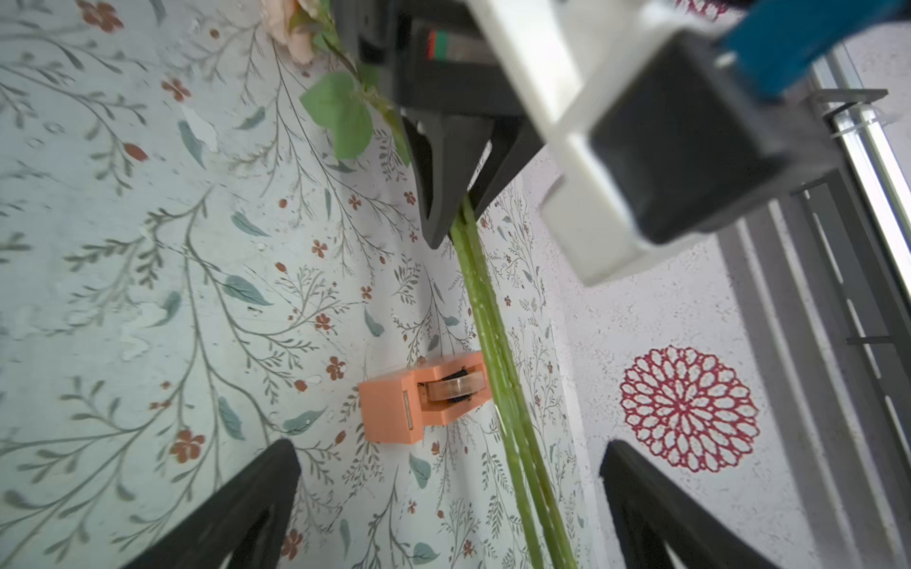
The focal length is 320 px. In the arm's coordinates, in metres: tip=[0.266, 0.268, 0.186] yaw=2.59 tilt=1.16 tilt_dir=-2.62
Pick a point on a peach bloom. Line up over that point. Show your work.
Peach bloom: pixel (282, 22)
Spot straight below the gripper: (250, 454)
Error right in the picture ≈ -0.073 m, after correcting for the viewing angle (in raw pixels, the point is right of the landing spot)
Error up in the picture ≈ 0.323 m
Picture right, in the arm's axes = (cos(yaw), sin(yaw)) = (cos(2.59), sin(2.59)) = (-0.852, 0.524)
Picture up, in the arm's axes = (-sin(yaw), cos(yaw)) = (-0.524, -0.852)
Move = error right × picture right + error up × picture up = -0.073 × (-0.852, 0.524) + 0.323 × (-0.524, -0.852) = (-0.107, -0.313) m
Target = tip + move = (0.266, 0.268) + (-0.107, -0.313) = (0.159, -0.045) m
Distance to move = √((-0.107)² + (-0.313)²) = 0.331 m
Lined up already (within 0.02 m)? 0.331 ≥ 0.02, so no
